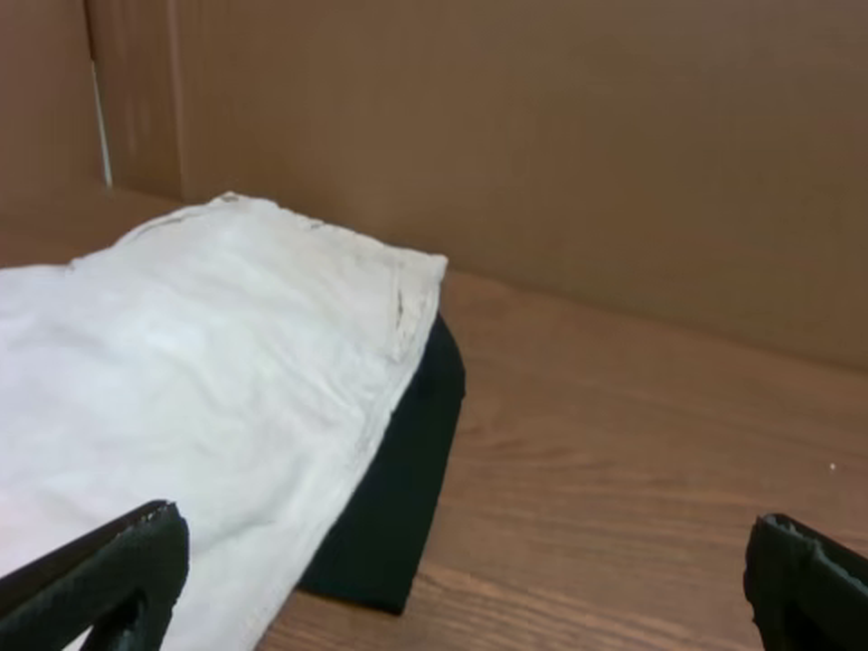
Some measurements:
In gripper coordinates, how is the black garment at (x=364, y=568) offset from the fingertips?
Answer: left: 5.4 cm, down: 16.4 cm and forward: 13.9 cm
